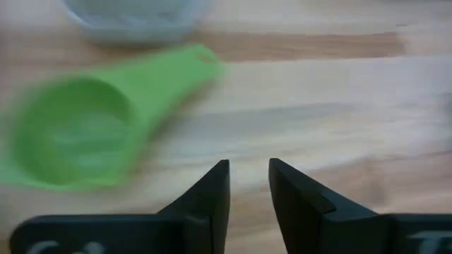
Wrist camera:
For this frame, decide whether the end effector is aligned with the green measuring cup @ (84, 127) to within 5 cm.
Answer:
No
